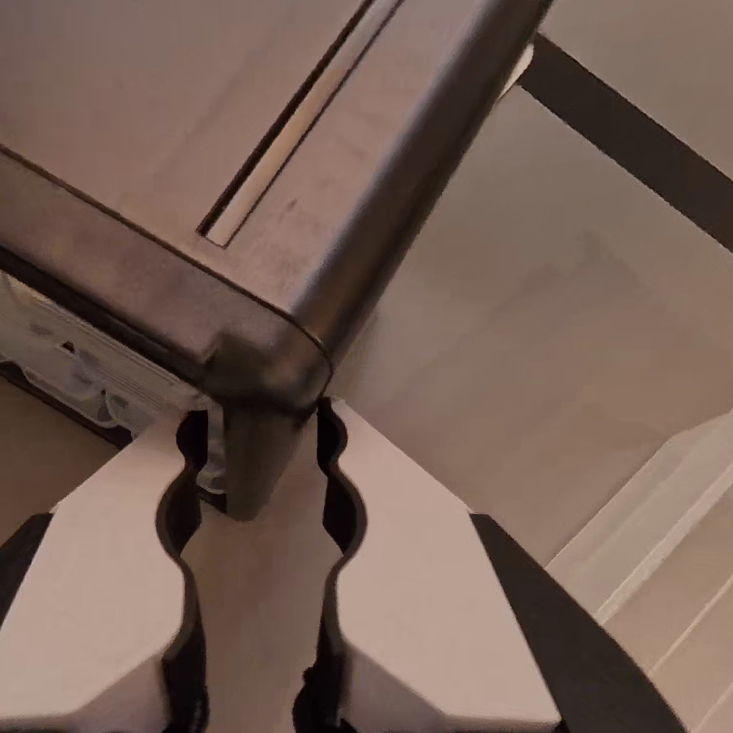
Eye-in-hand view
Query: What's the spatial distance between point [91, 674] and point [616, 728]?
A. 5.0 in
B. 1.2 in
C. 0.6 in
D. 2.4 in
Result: D. 2.4 in
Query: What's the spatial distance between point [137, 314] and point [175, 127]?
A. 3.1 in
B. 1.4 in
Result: B. 1.4 in
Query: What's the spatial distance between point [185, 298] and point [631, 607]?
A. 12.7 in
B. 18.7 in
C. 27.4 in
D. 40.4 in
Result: A. 12.7 in
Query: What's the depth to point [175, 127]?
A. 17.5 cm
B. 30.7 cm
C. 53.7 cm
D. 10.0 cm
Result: D. 10.0 cm
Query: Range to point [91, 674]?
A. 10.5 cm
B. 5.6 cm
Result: B. 5.6 cm
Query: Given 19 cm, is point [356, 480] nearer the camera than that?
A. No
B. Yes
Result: B. Yes
